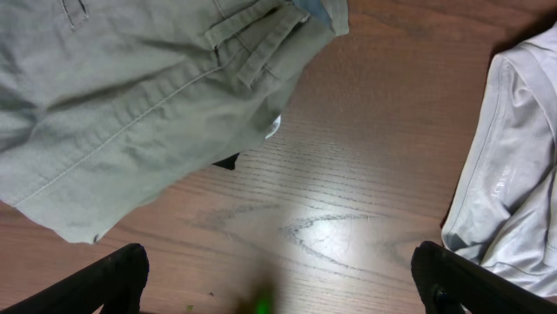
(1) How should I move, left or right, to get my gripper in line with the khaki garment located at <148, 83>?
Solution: left
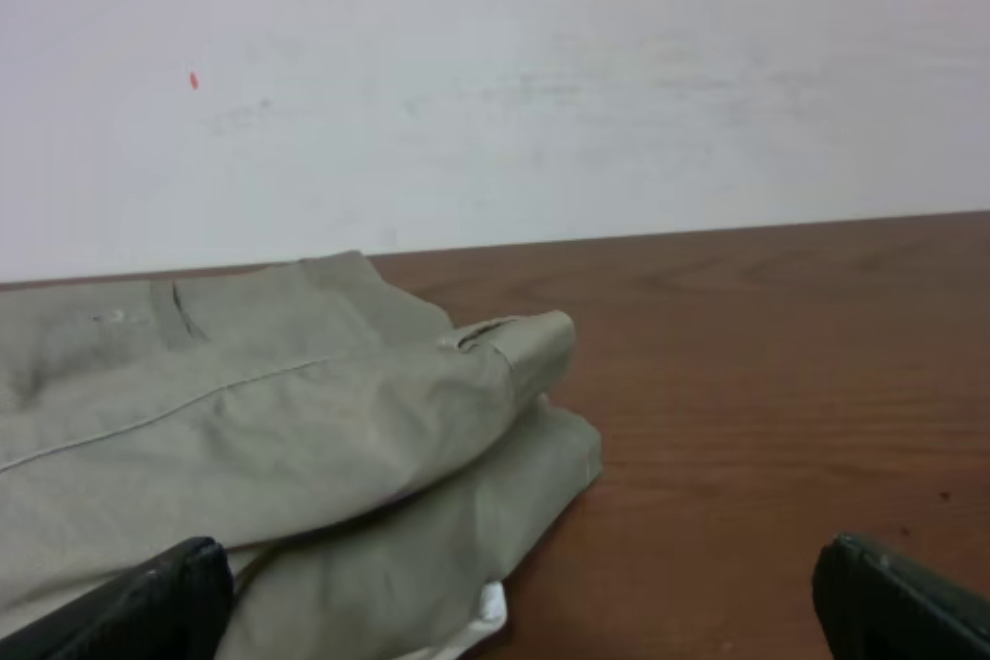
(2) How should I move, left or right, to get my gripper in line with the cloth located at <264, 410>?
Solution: left
